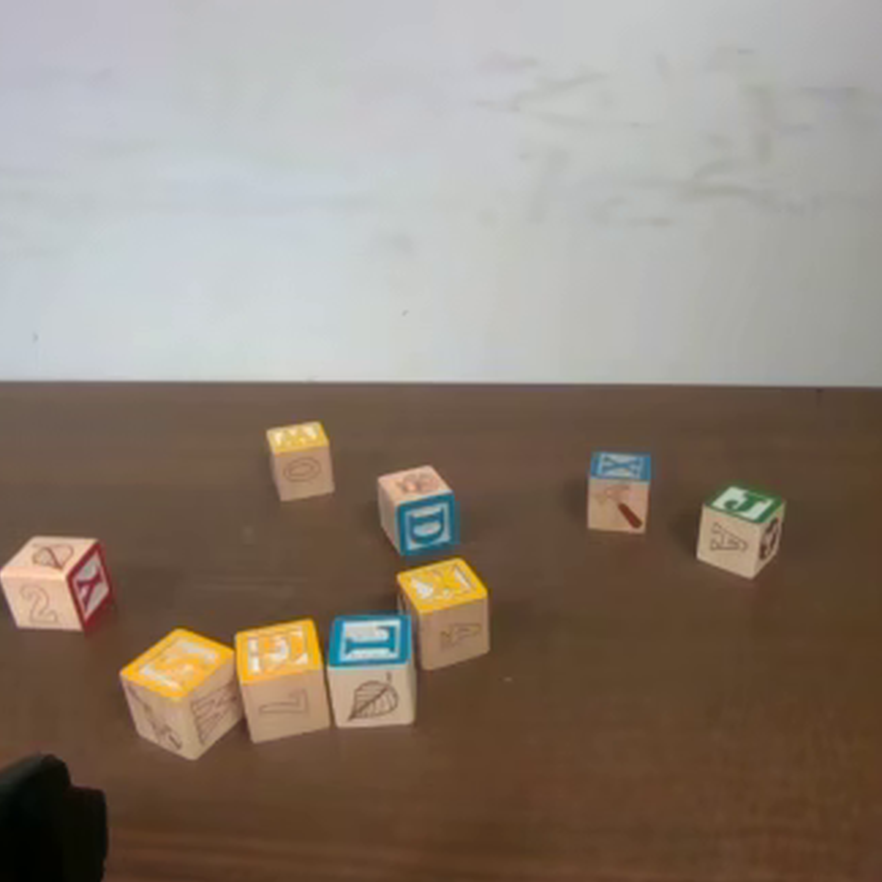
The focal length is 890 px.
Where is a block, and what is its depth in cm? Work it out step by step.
Location: (178, 681)
Edges: (137, 730), (235, 656)
Size in pixels = sqrt((235 - 137)**2 + (730 - 656)**2) = 123 px
Actual size ~ 4.8 cm
Depth = focal length * actual size / size in pixels = 890 * 4.8 / 123 = 34.7 cm
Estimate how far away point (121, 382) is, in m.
0.64
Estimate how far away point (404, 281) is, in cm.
59.6
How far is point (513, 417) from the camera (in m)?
0.58
